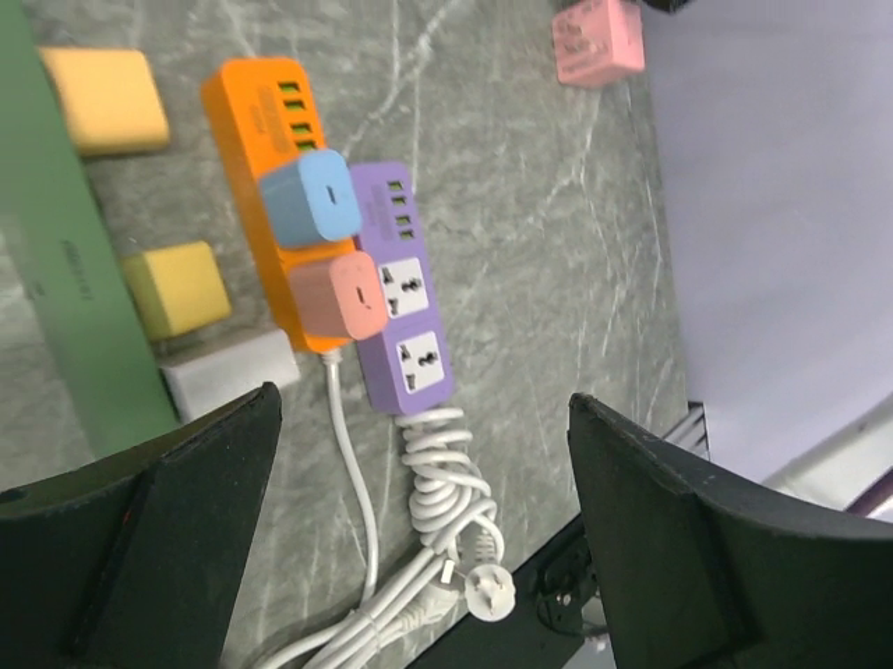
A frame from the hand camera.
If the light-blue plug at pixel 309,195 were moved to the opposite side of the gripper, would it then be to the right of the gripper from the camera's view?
Yes
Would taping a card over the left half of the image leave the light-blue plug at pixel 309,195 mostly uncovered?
No
